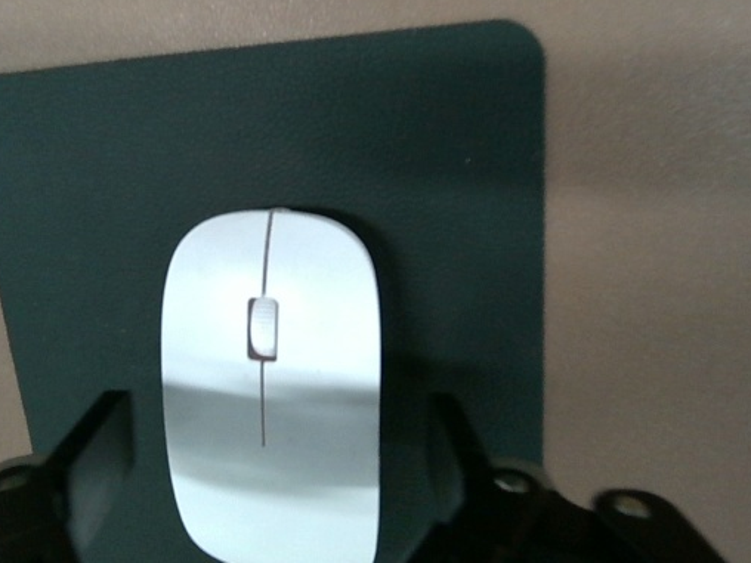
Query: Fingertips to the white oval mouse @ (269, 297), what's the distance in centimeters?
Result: Estimated at 5.1 centimeters.
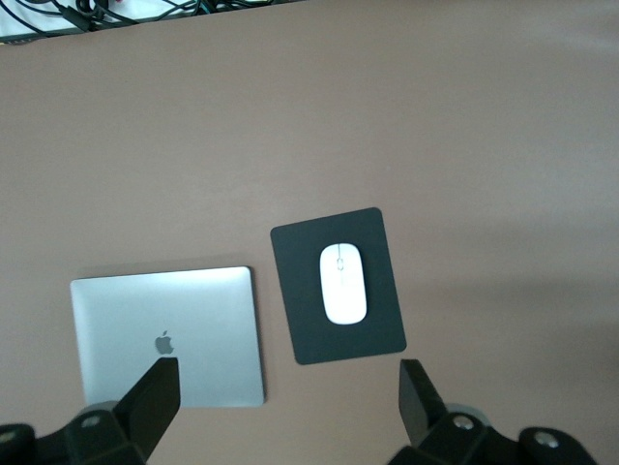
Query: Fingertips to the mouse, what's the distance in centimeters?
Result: Estimated at 35.8 centimeters.
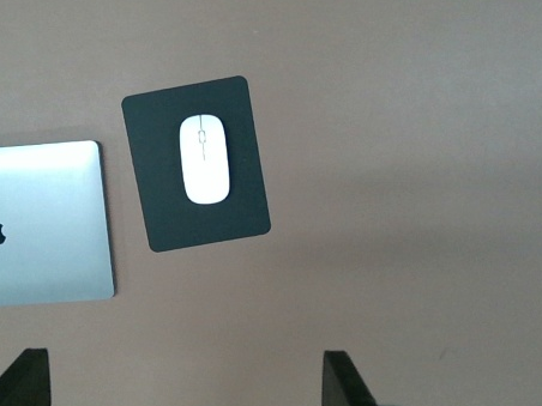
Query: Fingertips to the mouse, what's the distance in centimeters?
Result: Estimated at 44.4 centimeters.
